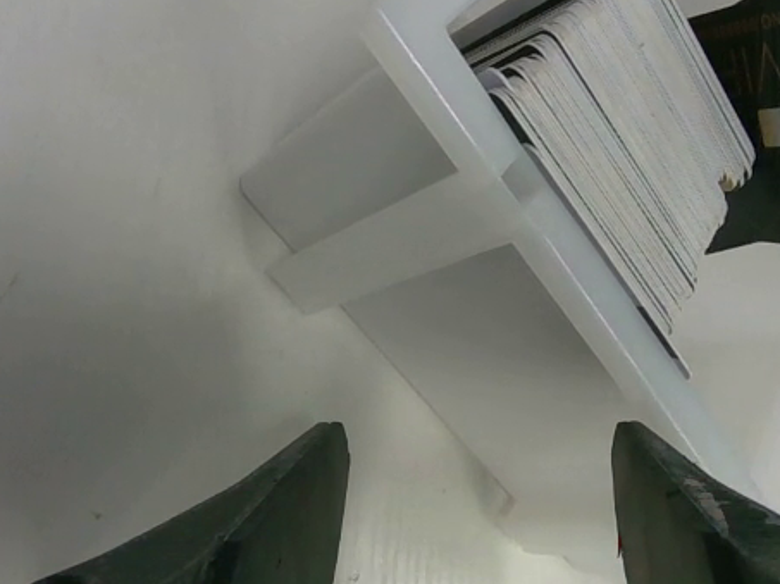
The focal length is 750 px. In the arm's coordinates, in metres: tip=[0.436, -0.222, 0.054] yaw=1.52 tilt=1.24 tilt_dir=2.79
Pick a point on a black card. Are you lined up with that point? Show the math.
Black card: pixel (753, 33)
Where the gripper would land if it went straight down: (367, 454)
Offset right in the image ≈ 0.036 m
Offset up in the image ≈ 0.083 m
Image right, in the arm's axes = (cos(yaw), sin(yaw)) = (cos(1.52), sin(1.52)) = (0.051, 0.999)
Image up, in the arm's axes = (-sin(yaw), cos(yaw)) = (-0.999, 0.051)
Move = offset right × image right + offset up × image up = 0.036 × (0.051, 0.999) + 0.083 × (-0.999, 0.051) = (-0.081, 0.040) m
New position = tip + move = (0.436, -0.222) + (-0.081, 0.040) = (0.355, -0.182) m
Length of the move = √((-0.081)² + 0.040²) = 0.090 m
Lined up (within 0.02 m)? 0.090 ≥ 0.02, so no
